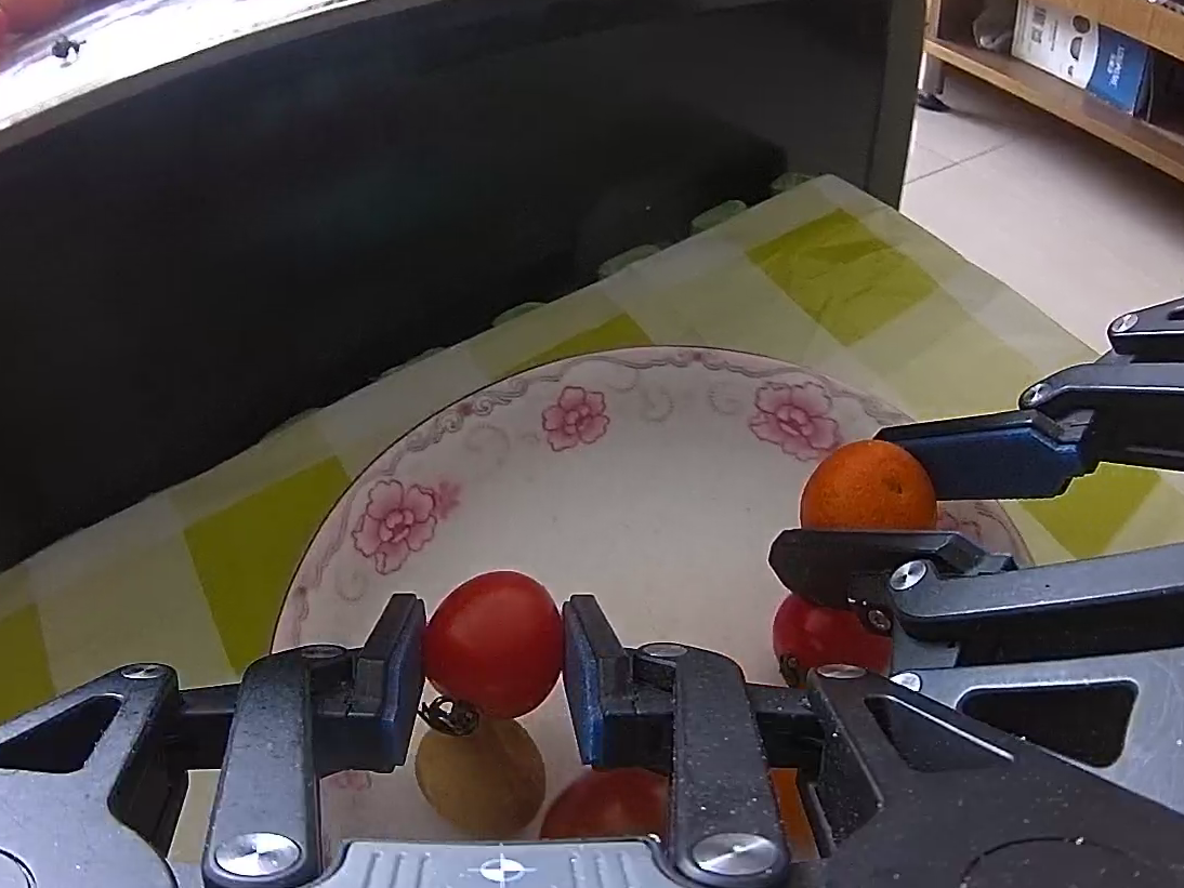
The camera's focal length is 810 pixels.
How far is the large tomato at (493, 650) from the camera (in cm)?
15.2
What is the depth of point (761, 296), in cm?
27.9
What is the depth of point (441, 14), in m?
0.197
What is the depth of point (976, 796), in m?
0.062
